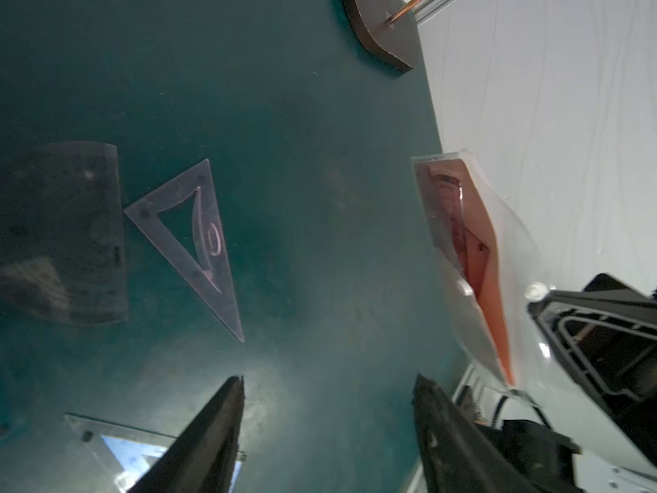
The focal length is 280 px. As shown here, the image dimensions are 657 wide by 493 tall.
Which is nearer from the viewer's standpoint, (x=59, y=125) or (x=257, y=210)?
(x=59, y=125)

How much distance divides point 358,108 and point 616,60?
1.570 feet

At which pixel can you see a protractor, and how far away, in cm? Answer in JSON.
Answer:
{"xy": [59, 230], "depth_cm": 14.3}

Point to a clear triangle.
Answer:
(195, 243)

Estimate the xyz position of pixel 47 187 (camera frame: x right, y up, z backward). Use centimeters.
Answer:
(-14.4, 2.8, -14.1)

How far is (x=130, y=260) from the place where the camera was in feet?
0.539

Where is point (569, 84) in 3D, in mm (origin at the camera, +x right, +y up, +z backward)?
(449, 284, -504)

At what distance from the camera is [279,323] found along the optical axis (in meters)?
0.237

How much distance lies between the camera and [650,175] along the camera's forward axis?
46.3 cm

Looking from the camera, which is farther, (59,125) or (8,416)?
(59,125)

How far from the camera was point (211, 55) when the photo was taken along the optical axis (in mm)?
217

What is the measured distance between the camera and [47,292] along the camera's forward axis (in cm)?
13.8

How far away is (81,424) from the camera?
14.2 centimetres

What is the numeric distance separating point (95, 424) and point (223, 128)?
0.193m

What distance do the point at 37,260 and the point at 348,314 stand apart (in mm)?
245

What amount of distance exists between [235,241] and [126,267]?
72mm

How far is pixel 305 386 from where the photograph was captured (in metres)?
0.250

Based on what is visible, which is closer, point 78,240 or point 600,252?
point 78,240

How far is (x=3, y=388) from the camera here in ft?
0.410
